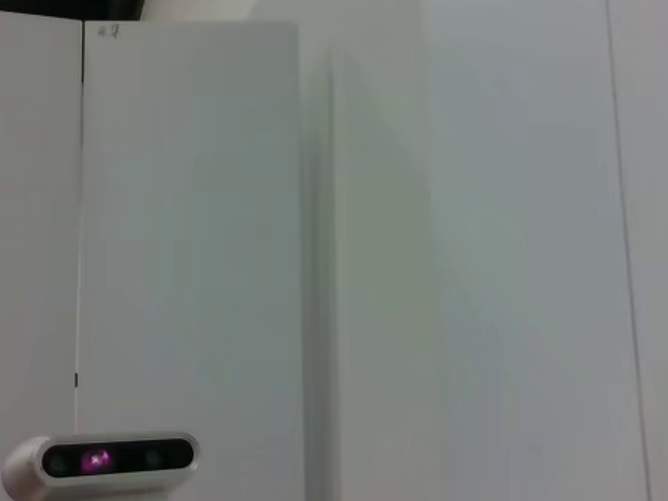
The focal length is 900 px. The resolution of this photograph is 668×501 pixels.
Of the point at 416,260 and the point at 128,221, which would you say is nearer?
the point at 416,260

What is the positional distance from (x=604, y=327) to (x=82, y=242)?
92.3 cm

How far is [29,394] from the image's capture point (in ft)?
4.547

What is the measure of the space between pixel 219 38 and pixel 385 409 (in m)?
0.699

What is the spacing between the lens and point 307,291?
1538mm

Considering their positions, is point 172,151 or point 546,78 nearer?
point 546,78

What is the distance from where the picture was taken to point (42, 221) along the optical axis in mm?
1432

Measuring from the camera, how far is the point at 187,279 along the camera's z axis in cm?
143.5

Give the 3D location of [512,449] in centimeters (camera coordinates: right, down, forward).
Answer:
(17.7, 19.8, 89.5)

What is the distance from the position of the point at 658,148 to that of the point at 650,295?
0.116 m

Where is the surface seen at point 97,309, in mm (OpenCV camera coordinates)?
(-369, 92, 1419)

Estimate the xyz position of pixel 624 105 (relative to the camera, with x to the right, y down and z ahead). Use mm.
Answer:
(240, -120, 750)

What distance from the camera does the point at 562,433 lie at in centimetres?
81.2

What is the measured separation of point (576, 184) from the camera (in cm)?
81.1

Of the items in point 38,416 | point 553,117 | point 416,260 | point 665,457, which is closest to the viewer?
point 665,457

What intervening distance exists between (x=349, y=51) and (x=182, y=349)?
20.93 inches

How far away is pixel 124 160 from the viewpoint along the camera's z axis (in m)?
1.466

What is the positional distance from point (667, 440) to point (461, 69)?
50.6 centimetres

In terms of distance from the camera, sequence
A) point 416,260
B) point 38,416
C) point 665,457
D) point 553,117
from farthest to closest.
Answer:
point 38,416 → point 416,260 → point 553,117 → point 665,457

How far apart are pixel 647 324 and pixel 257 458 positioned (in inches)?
32.27

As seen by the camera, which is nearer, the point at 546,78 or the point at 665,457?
the point at 665,457

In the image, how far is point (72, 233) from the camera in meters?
1.439

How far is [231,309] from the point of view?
143.0cm
